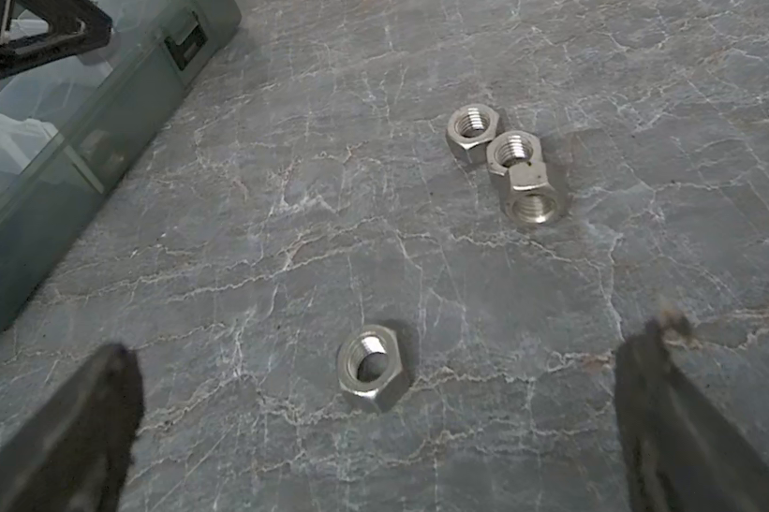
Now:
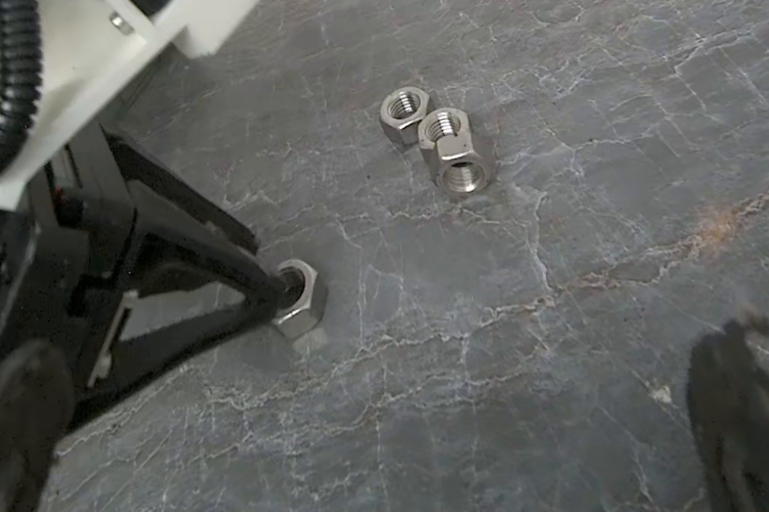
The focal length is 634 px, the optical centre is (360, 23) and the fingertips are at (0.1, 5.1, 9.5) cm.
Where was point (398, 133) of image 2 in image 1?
[465, 151]
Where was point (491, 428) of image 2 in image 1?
[556, 484]
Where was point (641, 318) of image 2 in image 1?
[725, 387]
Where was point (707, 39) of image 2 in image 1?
out of view
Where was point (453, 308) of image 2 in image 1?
[519, 348]
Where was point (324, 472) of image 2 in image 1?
[378, 504]
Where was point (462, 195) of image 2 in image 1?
[531, 226]
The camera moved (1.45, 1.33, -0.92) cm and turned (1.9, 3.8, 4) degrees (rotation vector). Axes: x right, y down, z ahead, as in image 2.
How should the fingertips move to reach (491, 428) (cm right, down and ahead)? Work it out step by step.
Same point in image 1: (556, 484)
Lens distortion: small
Without the rotation = (556, 484) rotated by (-1.9, -3.8, -4) degrees = (547, 494)
Disparity in y = 494 - 428 = 66 px
Pixels from centre = 494 - 23 = 471 px
Depth = (focal length × move down - pixels from centre × move ahead) / disparity = (634 × 1.33 - 471 × (-0.92)) / 66 = (843.22 - (-433.32)) / 66 = 1276.54 / 66 = 19.3 cm
Right of the camera ≈ 4.0 cm
Down from the camera ≈ 11.5 cm
From the fingertips = (right, down, depth) - fingertips = (4.0, 11.5, 19.3) - (0.1, 5.1, 9.5) = (3.9, 6.4, 9.8) cm
Between the fingers? no
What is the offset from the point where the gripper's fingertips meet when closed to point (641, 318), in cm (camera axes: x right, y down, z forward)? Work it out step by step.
Same point in image 1: (725, 387)
Lens distortion: small
Without the rotation = (725, 387) rotated by (-1.9, -3.8, -4) degrees = (702, 377)
Disparity in x = 702 - 641 = 61 px
Pixels from centre = 702 - 360 = 342 px
Depth = (focal length × move right - pixels from centre × move ahead) / disparity = (634 × 1.45 - 342 × (-0.92)) / 61 = (919.3 - (-314.64)) / 61 = 1233.94 / 61 = 20.2 cm
Right of the camera ≈ 8.9 cm
Down from the camera ≈ 8.8 cm
From the fingertips = (right, down, depth) - fingertips = (8.9, 8.8, 20.2) - (0.1, 5.1, 9.5) = (8.8, 3.7, 10.7) cm
Between the fingers? no
